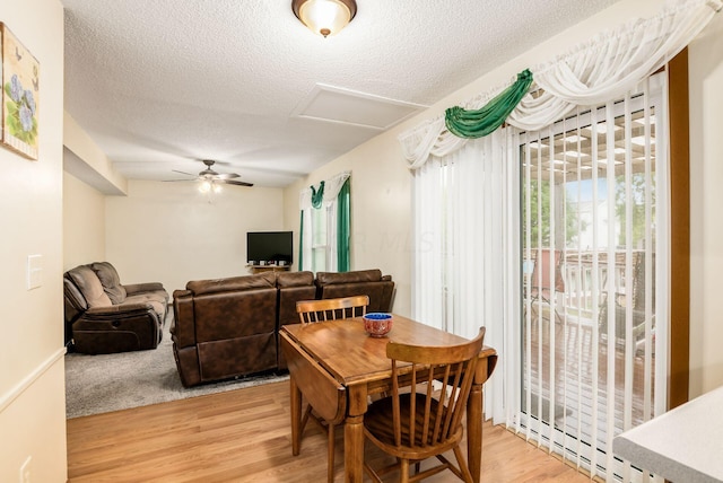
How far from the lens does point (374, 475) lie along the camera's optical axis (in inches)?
60.6

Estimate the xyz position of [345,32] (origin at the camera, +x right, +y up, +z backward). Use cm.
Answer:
(-10, 125, -202)

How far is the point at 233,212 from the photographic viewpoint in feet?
23.5

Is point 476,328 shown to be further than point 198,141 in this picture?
No

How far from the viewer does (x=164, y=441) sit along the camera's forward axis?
2.18 meters

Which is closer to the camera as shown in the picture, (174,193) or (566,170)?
(566,170)

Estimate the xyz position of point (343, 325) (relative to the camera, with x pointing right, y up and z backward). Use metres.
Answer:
(-0.11, -0.53, -2.15)

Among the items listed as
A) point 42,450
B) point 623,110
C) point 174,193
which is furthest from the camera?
point 174,193

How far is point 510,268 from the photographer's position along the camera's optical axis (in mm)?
2332

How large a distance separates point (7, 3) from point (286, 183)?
19.0ft

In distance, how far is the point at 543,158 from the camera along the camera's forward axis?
2131 mm

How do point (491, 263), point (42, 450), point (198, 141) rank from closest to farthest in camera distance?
point (42, 450)
point (491, 263)
point (198, 141)

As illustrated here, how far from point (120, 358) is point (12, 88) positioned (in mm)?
3359

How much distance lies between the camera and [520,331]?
231 centimetres

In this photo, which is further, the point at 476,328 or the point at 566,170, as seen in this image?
the point at 476,328

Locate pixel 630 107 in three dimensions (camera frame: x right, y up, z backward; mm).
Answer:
(1357, 674, -1705)

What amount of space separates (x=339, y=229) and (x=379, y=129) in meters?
1.64

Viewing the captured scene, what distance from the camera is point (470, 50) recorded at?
2229 mm

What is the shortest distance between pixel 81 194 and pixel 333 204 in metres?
3.67

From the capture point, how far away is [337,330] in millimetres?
2041

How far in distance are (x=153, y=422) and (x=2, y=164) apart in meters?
2.01

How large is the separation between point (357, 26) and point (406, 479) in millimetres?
2333

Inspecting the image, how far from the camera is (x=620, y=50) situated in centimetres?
165
